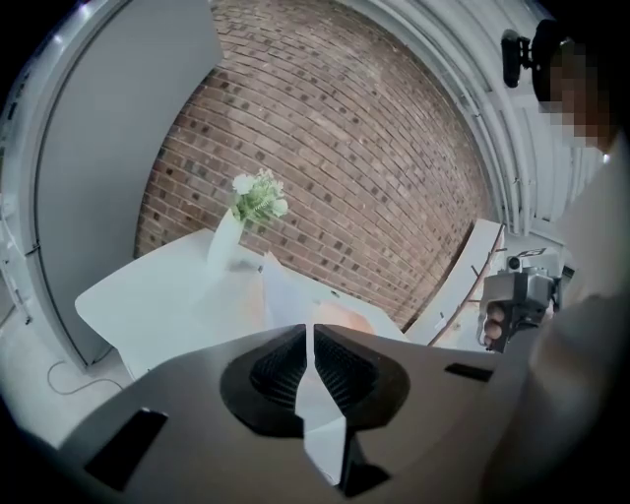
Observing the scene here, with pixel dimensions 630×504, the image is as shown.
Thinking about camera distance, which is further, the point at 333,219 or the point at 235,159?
the point at 333,219

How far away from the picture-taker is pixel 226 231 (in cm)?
36.8

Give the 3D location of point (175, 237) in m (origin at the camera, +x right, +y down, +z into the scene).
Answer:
(-0.660, -0.070, 0.571)

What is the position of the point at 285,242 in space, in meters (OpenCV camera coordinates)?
(-0.125, -0.045, 0.710)

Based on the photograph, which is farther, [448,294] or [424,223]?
[448,294]

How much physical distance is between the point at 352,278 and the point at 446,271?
3.445ft

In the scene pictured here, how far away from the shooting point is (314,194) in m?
0.661

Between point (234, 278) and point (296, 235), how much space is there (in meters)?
0.363

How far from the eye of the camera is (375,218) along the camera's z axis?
77.0 cm

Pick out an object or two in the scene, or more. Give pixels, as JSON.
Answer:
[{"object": "paper", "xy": [283, 292]}]

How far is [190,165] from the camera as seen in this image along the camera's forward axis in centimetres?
48.8

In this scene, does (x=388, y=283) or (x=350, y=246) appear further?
(x=388, y=283)

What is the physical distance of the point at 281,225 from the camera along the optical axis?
2.223 ft

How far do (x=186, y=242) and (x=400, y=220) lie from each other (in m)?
1.051

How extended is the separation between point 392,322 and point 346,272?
461mm

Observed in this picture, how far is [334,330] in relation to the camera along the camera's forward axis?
0.305 feet

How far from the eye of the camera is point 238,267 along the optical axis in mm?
497

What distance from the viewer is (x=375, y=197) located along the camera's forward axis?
73.0 centimetres
